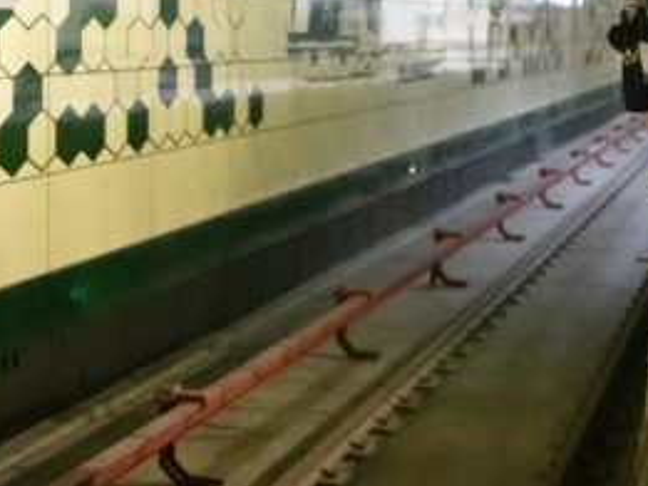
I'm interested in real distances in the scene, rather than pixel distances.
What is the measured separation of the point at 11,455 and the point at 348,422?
1.58 metres

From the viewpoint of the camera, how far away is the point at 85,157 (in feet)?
24.6

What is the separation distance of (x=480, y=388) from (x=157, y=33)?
2509mm

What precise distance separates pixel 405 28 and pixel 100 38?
626 cm

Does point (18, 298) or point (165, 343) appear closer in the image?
point (18, 298)

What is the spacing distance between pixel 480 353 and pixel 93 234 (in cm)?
286

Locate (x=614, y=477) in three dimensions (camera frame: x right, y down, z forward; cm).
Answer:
(130, 105, 736)

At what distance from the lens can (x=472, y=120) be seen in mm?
16737

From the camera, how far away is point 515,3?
1878 cm

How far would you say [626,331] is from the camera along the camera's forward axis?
10.2 m

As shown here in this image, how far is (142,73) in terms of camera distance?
8051 mm

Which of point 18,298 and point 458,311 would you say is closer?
point 18,298

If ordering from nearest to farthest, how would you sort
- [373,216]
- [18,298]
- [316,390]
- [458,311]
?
[18,298] → [316,390] → [458,311] → [373,216]

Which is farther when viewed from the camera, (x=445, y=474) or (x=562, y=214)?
(x=562, y=214)

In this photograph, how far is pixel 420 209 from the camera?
14616mm

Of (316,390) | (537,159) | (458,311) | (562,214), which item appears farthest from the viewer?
(537,159)

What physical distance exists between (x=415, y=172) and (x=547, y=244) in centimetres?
133

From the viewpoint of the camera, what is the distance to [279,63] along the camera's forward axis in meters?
10.1

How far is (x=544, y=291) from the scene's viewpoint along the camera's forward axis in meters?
11.7

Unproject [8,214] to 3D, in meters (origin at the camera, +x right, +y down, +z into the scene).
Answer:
(-1.30, -0.12, 6.83)

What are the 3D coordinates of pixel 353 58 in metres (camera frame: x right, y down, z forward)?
(0.22, -1.35, 11.94)

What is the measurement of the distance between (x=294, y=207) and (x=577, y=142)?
14754mm

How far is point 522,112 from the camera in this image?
65.1 feet
